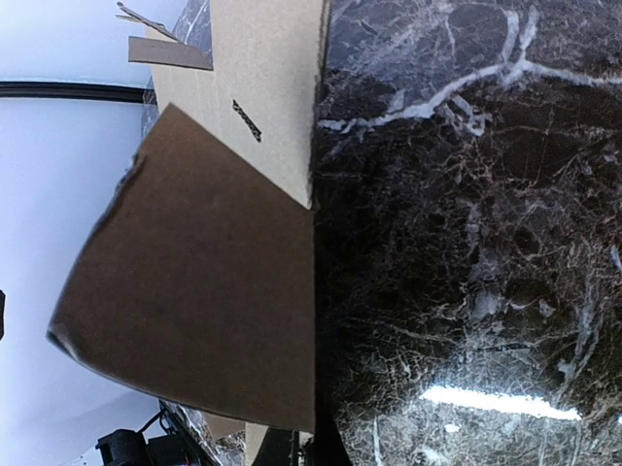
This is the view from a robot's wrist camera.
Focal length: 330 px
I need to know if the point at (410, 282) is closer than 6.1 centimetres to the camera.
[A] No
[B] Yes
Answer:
A
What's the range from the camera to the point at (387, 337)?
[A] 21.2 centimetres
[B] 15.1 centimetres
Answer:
B
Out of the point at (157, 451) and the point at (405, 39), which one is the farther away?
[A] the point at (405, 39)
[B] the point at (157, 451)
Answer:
B
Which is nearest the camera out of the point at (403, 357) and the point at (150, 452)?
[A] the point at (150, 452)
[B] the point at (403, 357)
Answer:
B
